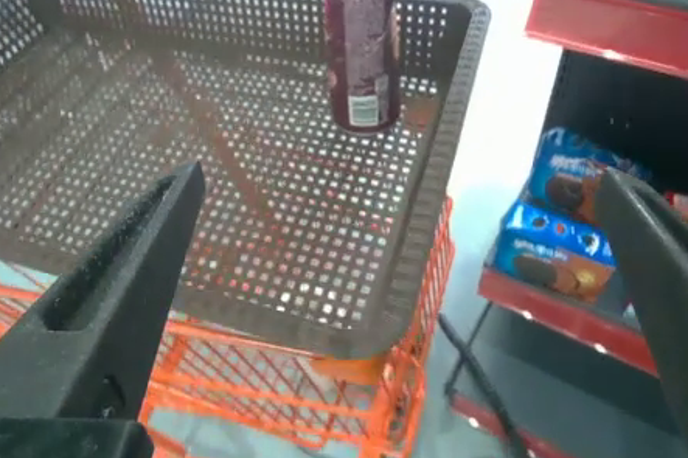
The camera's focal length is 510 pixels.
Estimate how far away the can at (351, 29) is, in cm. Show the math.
Physical span ≈ 5.4 cm
Edges: (325, 29), (398, 29)
Apparent span = 398 - 325 = 73 px
Depth = focal length * physical span / apparent span = 510 * 5.4 / 73 = 37.7 cm
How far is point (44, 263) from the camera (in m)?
0.34
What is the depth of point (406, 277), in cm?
28.8
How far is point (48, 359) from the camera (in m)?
0.07
